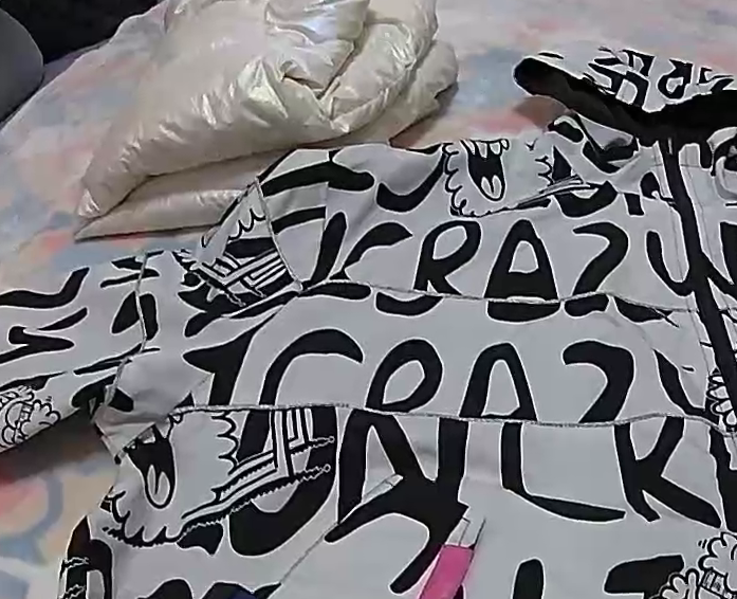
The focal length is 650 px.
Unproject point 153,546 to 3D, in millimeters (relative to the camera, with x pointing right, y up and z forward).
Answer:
(-114, -117, 299)

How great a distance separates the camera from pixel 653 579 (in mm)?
236

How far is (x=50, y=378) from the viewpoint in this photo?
0.390 metres

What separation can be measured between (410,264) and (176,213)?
221 millimetres

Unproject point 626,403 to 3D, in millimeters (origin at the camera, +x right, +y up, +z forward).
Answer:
(136, -54, 322)

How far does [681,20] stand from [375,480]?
0.868m

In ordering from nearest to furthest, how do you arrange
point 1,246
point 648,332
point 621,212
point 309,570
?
1. point 309,570
2. point 648,332
3. point 621,212
4. point 1,246

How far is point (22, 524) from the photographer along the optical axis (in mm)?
321

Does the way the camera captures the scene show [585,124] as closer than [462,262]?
No

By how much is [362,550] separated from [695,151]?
1.486 ft

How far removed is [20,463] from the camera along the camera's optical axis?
35.8 cm

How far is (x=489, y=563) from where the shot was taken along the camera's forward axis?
0.257 m

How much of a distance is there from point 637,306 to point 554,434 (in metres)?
0.121

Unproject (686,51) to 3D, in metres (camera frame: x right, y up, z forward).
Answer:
(0.393, 0.343, 0.738)

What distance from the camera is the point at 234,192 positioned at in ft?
1.692

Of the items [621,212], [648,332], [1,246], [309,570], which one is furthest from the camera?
[1,246]

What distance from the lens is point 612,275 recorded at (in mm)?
413

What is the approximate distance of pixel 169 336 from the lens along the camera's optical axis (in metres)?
0.428

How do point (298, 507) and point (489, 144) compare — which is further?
point (489, 144)

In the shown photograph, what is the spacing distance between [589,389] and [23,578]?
1.079 feet

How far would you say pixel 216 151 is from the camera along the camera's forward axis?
50.5 centimetres

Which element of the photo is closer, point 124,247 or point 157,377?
point 157,377

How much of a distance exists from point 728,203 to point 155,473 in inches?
18.22
